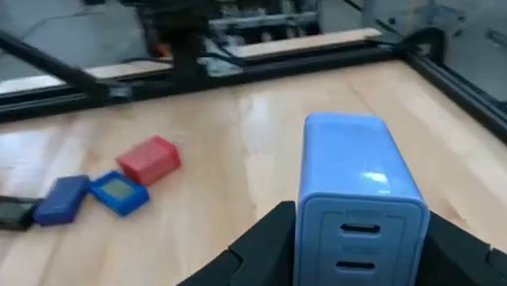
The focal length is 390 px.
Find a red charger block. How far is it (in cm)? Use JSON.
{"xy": [150, 160], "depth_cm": 42.8}
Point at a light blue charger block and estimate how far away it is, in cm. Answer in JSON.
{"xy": [361, 209], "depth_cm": 7.7}
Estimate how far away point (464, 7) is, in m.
3.548
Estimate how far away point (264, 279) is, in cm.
6.4
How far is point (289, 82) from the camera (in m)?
0.628
